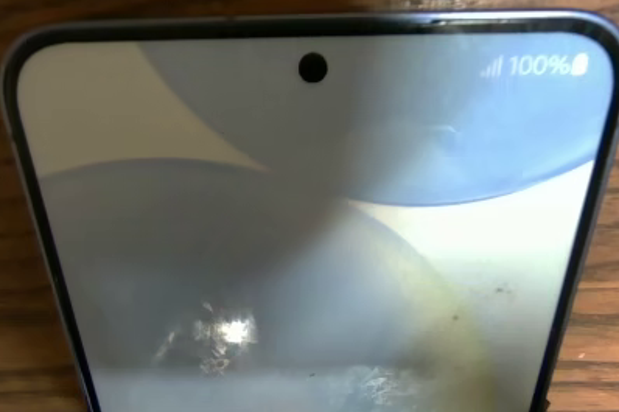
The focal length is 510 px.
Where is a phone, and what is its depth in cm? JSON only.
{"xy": [314, 179], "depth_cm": 6.4}
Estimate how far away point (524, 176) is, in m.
0.063
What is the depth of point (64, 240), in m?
0.069
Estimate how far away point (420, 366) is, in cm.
7.8
